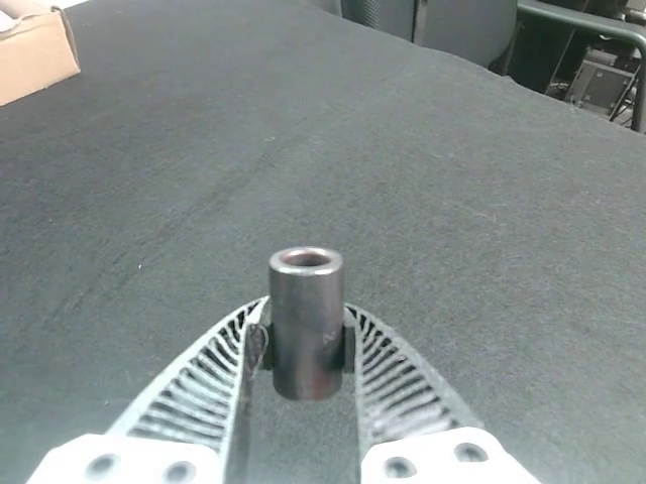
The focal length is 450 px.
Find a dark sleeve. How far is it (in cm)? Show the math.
Location: (305, 314)
Opposite edges: (306, 246), (306, 399)
Size in pixels = 399 - 246 = 153 px
Actual size ≈ 4.1 cm
Distance from the camera = focal length * actual size / size in pixels = 450 * 4.1 / 153 = 12.1 cm
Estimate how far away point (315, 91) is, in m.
0.381
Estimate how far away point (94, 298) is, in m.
0.236
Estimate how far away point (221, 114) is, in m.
0.351
